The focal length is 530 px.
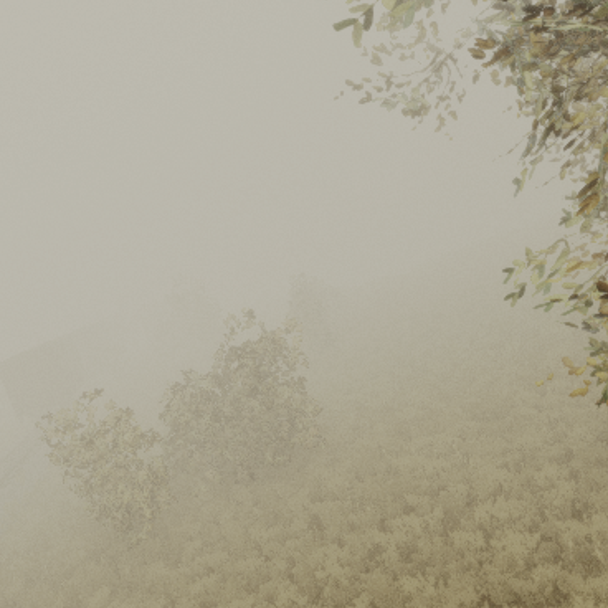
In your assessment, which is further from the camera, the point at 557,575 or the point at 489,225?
the point at 489,225

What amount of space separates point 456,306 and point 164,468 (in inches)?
733

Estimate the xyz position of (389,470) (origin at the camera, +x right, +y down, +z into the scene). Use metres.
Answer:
(2.06, 4.22, 13.26)

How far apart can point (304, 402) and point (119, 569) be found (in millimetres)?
6567

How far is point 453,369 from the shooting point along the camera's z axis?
19.4m

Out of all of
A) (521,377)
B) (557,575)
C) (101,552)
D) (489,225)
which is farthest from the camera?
(489,225)

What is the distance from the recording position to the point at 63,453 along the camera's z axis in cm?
1332

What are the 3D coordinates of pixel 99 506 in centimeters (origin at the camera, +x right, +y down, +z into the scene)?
(-520, 519, 1259)

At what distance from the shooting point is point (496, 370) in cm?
1733

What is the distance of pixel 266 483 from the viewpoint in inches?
583

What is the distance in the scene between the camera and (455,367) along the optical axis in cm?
1780

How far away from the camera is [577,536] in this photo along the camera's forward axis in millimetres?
8706

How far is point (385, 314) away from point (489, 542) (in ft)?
75.5

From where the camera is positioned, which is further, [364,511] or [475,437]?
[475,437]

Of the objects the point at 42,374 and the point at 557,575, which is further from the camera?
the point at 42,374

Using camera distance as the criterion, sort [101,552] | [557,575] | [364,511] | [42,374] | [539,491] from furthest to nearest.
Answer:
[42,374]
[101,552]
[364,511]
[539,491]
[557,575]

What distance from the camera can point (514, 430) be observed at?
1312cm

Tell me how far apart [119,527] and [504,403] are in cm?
1035

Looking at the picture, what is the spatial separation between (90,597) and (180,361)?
105ft

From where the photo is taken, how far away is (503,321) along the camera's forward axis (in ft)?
70.7

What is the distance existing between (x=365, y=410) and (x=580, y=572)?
9675 millimetres

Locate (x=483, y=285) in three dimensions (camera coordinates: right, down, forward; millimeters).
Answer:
(9777, -847, 31030)
